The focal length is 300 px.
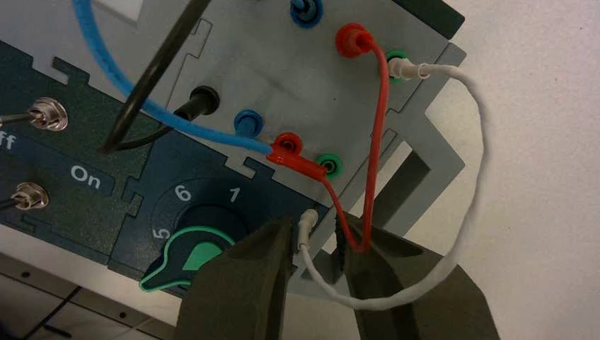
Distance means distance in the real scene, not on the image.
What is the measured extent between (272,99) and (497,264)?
283mm

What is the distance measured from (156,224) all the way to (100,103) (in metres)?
0.072

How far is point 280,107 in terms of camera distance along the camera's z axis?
14.4cm

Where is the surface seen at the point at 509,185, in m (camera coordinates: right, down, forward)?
(0.182, 0.012, 0.254)

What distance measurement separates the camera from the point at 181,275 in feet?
0.536

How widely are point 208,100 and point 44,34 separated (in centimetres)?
7.8

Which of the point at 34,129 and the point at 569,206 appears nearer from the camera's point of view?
the point at 34,129

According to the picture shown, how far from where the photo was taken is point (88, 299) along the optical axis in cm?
43.9

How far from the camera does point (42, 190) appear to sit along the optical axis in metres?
0.166

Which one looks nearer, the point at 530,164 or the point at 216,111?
the point at 216,111

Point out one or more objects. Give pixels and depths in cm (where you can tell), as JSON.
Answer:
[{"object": "red wire", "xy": [368, 219]}, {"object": "white wire", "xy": [434, 277]}, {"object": "red plug", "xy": [300, 163], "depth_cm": 14.0}, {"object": "green knob", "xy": [187, 258], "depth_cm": 15.8}]

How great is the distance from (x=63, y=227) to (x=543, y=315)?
1.452 feet

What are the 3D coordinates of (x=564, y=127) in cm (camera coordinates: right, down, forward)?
(20.9, -3.4, 23.2)

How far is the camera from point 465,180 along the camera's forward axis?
25.3cm

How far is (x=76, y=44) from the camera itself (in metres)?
0.135

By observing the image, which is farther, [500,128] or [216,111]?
[500,128]

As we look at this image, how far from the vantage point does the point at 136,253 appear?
184 mm

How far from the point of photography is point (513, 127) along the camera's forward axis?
233 mm
